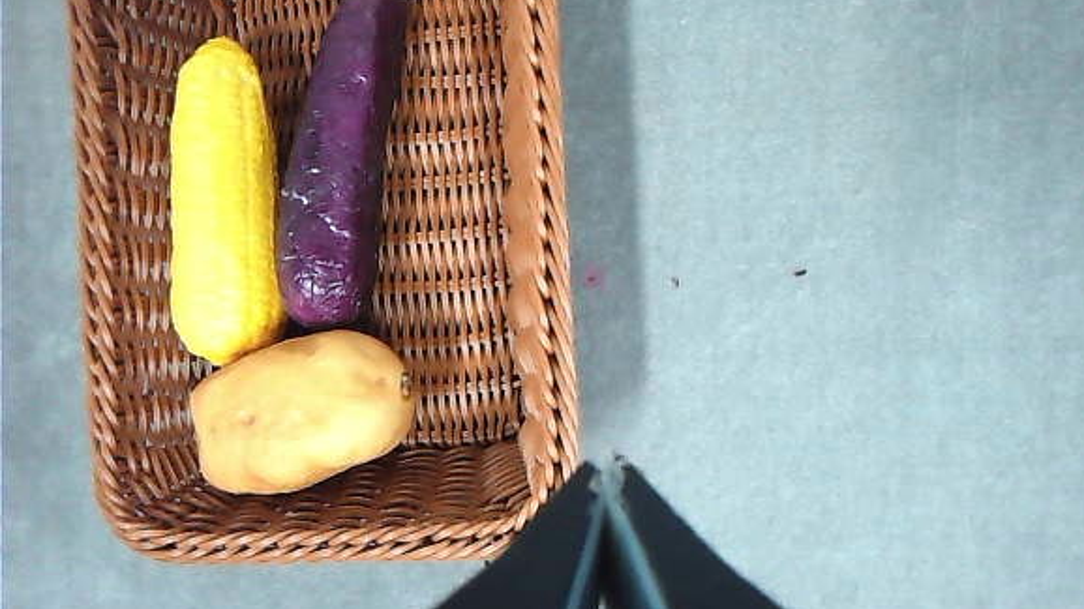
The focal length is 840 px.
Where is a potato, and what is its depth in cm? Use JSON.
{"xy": [302, 413], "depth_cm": 31.6}
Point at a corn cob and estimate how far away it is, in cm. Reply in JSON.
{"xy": [220, 220], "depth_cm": 32.6}
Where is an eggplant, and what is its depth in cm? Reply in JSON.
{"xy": [346, 147], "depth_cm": 32.8}
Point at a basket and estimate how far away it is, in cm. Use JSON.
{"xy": [533, 248], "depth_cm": 30.0}
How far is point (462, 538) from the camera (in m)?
0.30
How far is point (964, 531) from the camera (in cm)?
35.6
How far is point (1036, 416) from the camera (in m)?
0.35
